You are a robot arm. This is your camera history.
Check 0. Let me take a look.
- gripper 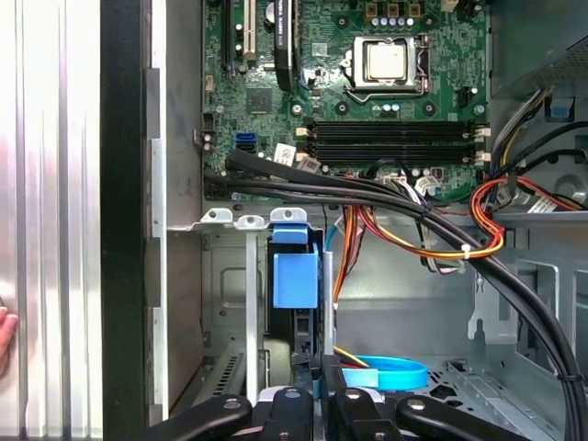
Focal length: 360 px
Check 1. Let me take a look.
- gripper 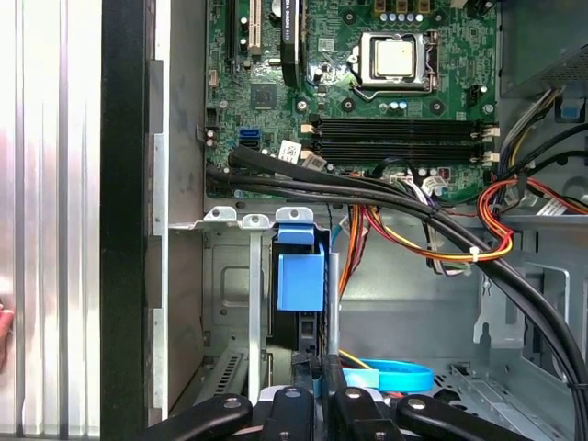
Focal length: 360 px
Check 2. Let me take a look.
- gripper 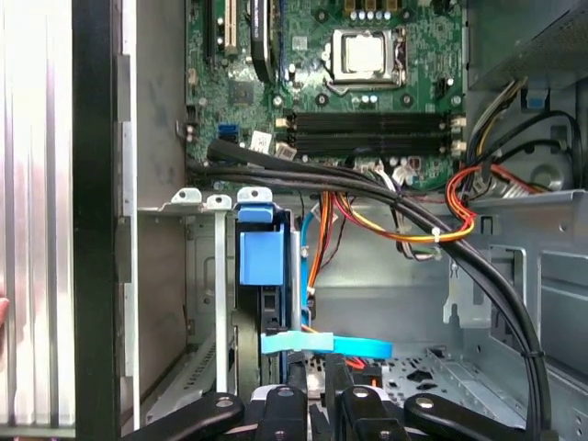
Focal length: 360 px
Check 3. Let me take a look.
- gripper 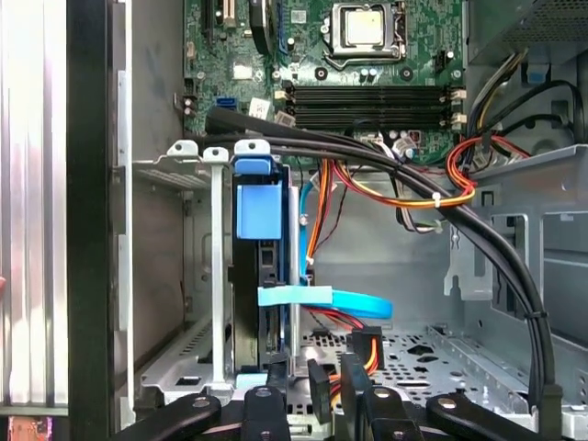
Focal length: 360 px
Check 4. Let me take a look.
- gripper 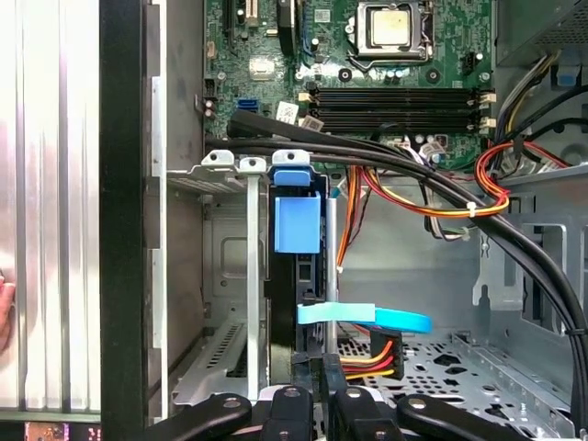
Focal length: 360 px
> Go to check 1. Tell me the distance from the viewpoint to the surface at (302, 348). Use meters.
about 0.171 m
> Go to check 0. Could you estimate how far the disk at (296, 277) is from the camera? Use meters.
about 0.173 m
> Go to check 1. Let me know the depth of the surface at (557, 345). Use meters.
about 0.197 m
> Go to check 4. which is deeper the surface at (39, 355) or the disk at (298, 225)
the surface at (39, 355)
